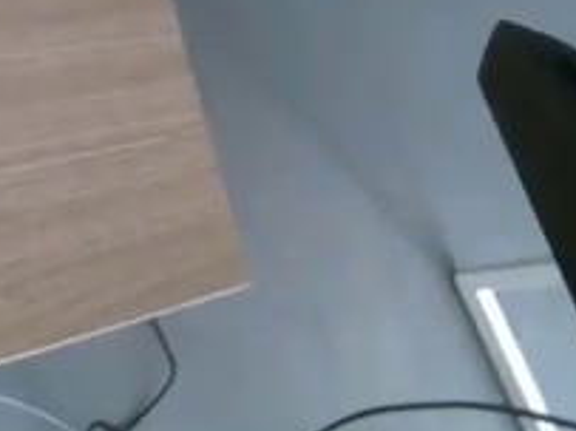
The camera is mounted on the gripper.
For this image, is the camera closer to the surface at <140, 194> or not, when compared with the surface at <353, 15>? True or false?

True

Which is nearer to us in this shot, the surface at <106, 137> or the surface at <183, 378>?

surface at <106, 137>

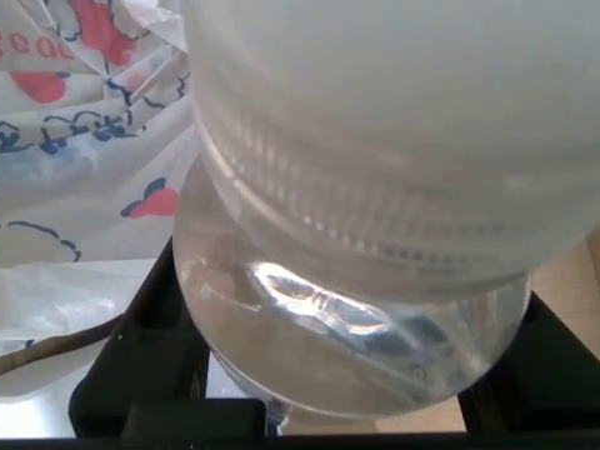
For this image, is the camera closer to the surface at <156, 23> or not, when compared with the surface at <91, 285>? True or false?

False

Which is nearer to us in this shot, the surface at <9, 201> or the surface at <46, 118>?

surface at <9, 201>

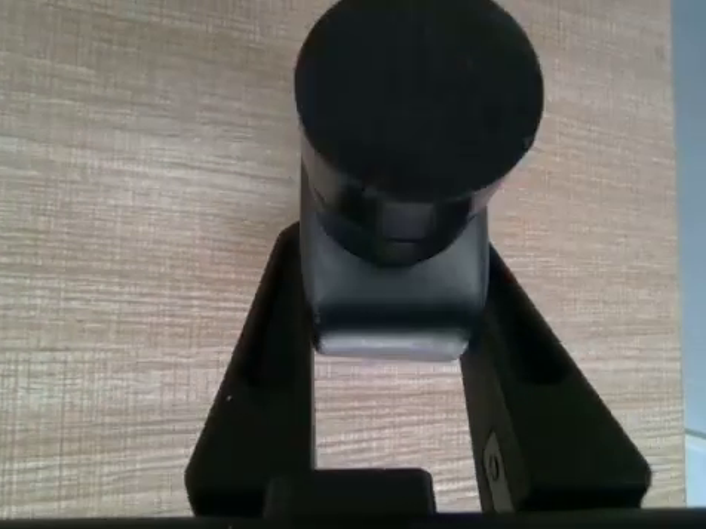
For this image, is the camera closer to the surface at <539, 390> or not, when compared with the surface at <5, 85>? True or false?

True

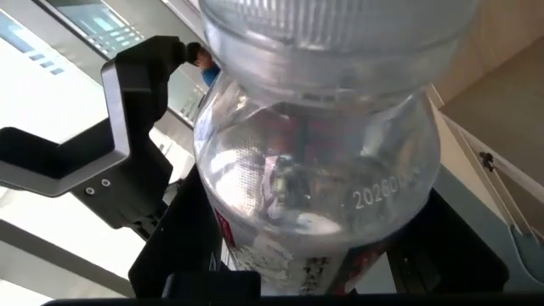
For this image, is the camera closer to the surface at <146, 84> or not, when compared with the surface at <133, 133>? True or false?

True

